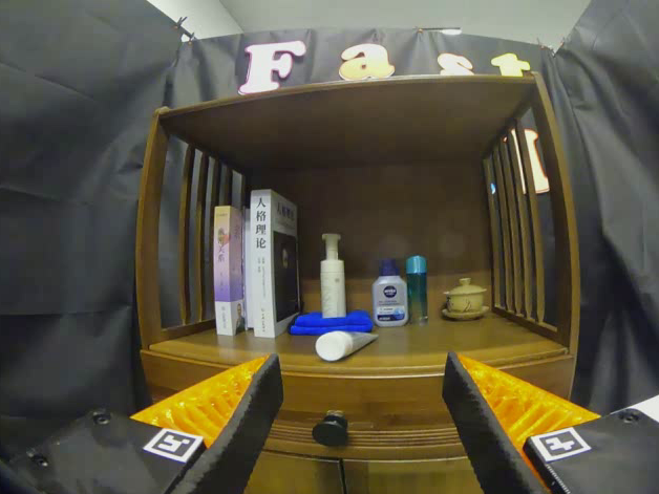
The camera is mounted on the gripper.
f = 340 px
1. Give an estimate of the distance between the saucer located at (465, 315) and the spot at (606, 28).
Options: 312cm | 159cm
159cm
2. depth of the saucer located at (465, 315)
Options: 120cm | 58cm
58cm
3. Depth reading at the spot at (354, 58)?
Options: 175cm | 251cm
175cm
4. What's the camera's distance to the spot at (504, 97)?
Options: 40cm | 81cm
40cm
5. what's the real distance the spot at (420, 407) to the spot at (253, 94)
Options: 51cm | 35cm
51cm
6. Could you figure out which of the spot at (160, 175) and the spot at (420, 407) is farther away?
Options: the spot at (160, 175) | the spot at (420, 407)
the spot at (160, 175)
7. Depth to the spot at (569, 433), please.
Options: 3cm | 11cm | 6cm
6cm
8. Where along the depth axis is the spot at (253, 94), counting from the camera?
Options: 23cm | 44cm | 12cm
44cm
